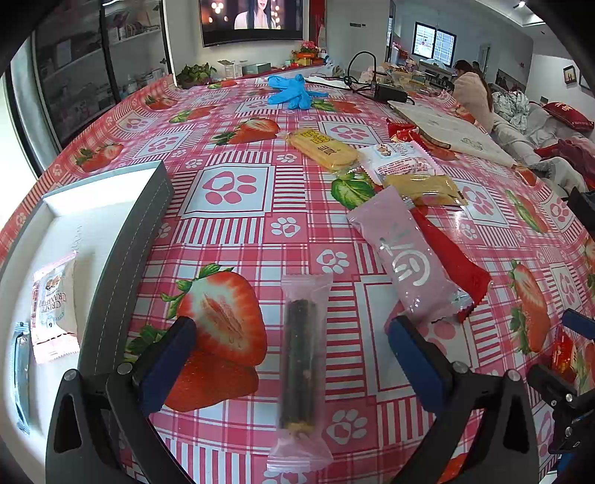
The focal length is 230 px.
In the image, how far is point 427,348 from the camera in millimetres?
73

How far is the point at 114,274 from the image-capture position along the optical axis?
0.315 feet

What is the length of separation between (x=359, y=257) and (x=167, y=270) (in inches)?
4.83

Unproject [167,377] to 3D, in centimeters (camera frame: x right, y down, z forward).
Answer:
(-4.8, 4.7, 6.9)

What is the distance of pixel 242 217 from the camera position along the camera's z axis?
159 mm

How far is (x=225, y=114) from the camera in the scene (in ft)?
0.993

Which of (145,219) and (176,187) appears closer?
(145,219)

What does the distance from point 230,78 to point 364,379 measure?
2.401 m

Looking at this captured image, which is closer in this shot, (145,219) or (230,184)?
(145,219)

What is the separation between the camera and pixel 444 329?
10.7cm

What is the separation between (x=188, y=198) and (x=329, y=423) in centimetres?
18.6

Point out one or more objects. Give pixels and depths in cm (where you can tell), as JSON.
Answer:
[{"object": "pink packet", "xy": [405, 256], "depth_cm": 11.6}, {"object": "red packet", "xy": [453, 268], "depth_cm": 11.0}, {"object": "table", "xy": [238, 238], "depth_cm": 14.7}, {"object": "grey-walled white box", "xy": [123, 238], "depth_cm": 10.5}, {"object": "clear-wrapped dark snack bar", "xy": [299, 366]}, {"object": "white cracker packet", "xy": [53, 305]}]

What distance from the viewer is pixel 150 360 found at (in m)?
0.064

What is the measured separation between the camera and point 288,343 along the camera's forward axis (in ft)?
0.325

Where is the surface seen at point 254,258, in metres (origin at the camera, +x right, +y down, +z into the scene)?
(-0.023, 0.003, 0.138)

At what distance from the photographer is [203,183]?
184 millimetres

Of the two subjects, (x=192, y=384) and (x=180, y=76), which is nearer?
(x=192, y=384)

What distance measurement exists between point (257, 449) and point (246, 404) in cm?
2.4
